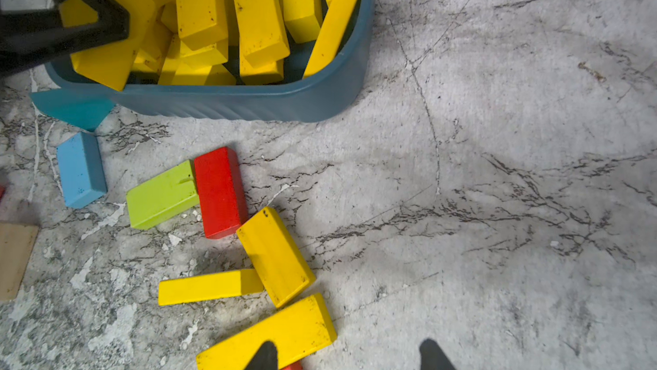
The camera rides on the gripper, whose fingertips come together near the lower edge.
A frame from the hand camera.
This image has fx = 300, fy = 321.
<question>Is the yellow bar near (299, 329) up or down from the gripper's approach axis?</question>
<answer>down</answer>
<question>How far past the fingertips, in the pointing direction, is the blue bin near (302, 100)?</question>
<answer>11.7 cm</answer>
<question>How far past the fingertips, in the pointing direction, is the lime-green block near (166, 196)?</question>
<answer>14.0 cm</answer>
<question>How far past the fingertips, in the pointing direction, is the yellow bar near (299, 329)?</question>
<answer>7.0 cm</answer>
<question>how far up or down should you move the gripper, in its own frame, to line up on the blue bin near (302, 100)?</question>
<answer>up 5.4 cm</answer>
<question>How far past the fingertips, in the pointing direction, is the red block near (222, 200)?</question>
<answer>13.0 cm</answer>
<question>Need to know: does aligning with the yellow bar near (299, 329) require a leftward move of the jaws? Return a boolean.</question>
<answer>true</answer>
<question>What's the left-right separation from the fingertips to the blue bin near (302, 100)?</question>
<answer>left 2.9 cm</answer>
